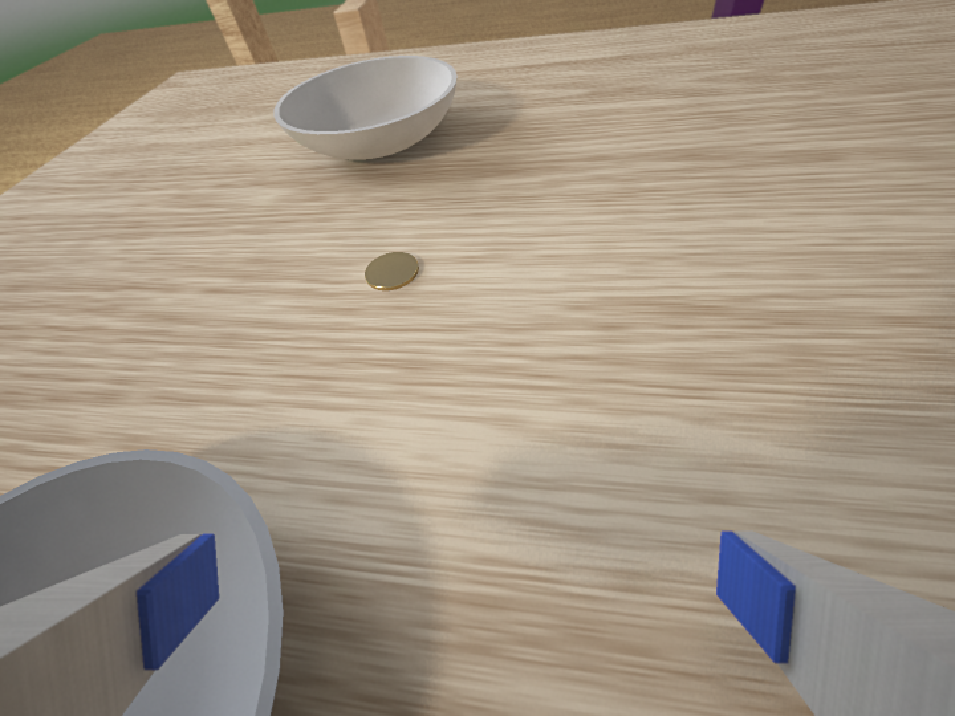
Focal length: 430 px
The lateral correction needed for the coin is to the left.
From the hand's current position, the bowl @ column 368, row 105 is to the left.
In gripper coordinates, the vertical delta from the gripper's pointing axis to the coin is 2.5 in up.
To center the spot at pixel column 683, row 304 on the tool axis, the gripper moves 3.1 in right and 1.9 in up.
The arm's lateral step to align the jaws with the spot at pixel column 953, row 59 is 11.0 in right.
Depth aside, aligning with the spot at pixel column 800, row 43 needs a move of 8.7 in right and 8.7 in up.
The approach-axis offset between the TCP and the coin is 4.5 in.
